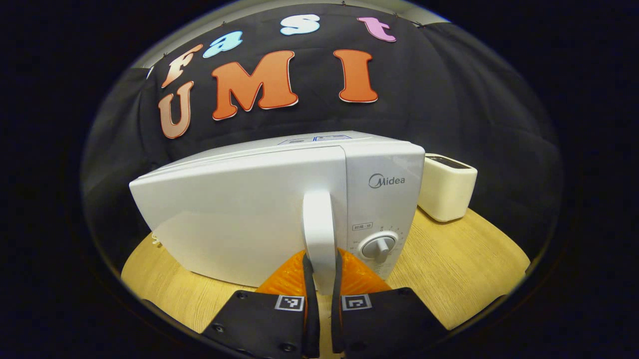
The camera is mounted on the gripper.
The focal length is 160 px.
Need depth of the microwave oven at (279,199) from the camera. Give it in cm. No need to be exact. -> 11 cm.
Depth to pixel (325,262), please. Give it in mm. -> 101 mm.
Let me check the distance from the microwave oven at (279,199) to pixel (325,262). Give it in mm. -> 63 mm.
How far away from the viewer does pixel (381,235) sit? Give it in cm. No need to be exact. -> 13 cm.
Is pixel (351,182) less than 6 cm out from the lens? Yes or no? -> No.
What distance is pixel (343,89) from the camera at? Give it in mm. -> 505 mm.
